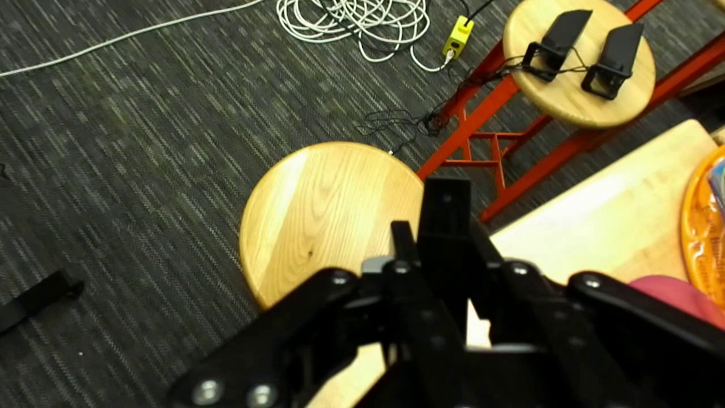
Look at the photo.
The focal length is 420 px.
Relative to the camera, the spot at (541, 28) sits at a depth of 856 millimetres.
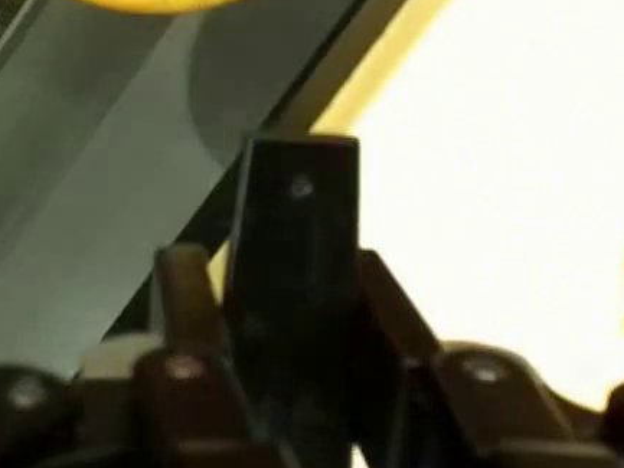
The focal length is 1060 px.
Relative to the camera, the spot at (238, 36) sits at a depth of 1509 millimetres.
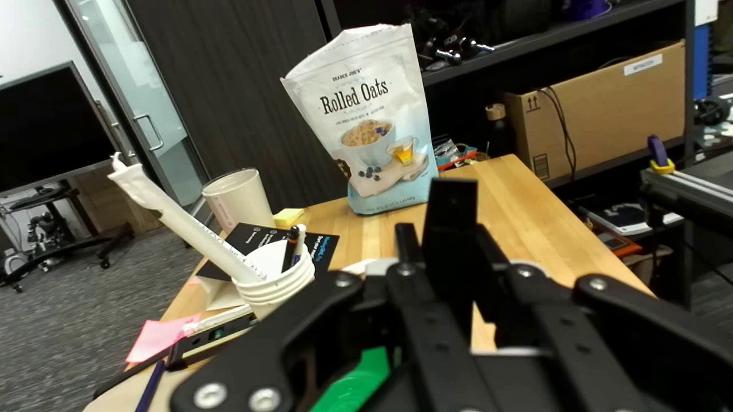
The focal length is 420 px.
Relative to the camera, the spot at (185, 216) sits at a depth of 329 millimetres.
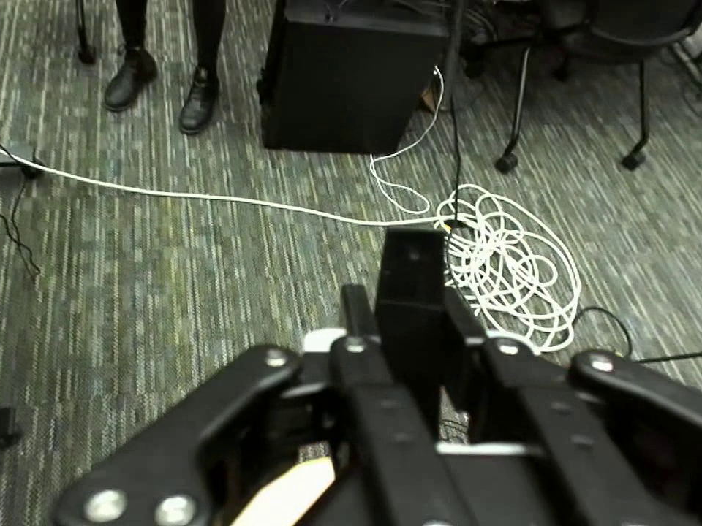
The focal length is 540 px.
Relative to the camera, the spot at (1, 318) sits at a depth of 1327 millimetres.
